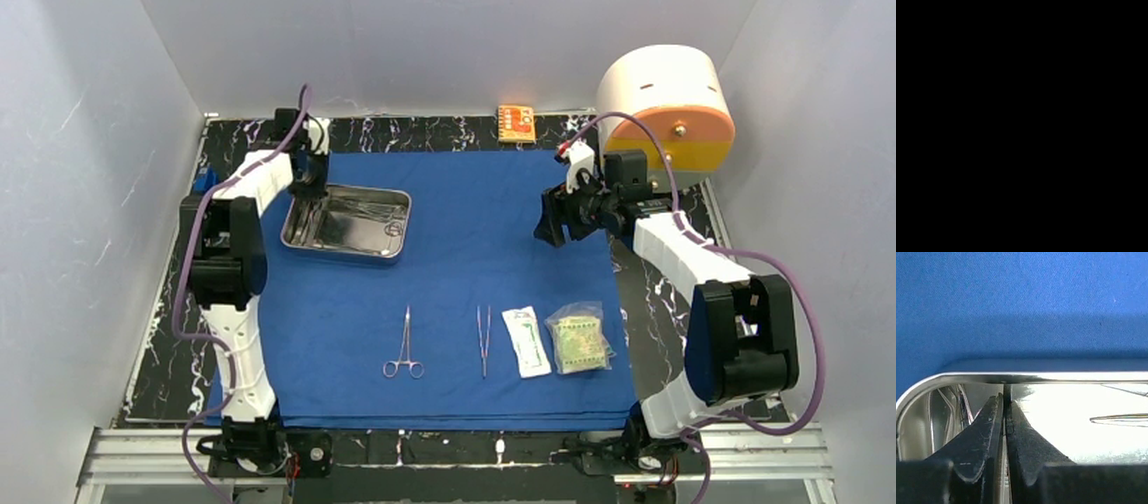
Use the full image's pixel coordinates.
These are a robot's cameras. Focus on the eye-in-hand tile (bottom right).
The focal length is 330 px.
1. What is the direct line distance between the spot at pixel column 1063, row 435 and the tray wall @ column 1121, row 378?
I get 64 millimetres.
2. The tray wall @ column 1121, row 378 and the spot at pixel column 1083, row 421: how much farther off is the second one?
by 51 millimetres
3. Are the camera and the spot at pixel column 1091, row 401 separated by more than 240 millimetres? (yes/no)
no
